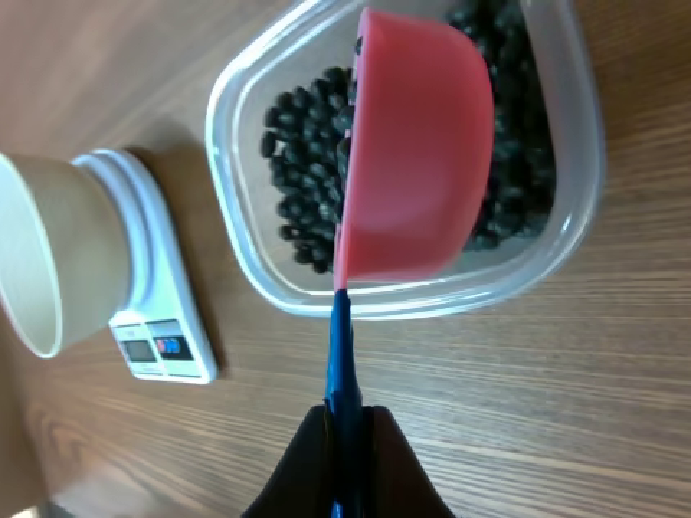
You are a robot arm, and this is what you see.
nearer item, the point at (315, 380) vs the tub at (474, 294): The tub at (474, 294).
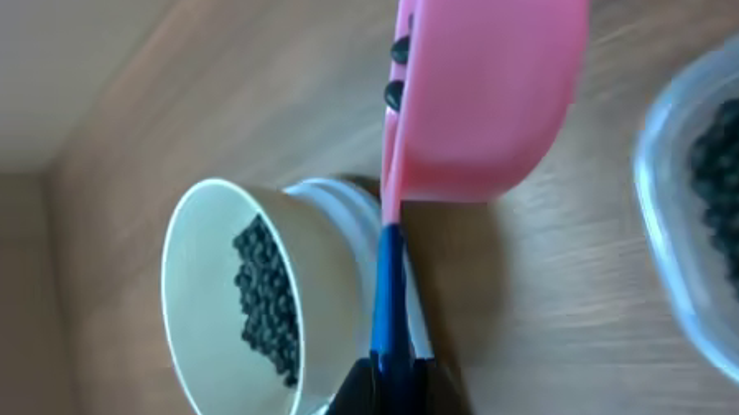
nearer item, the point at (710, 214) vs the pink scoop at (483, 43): The pink scoop at (483, 43).
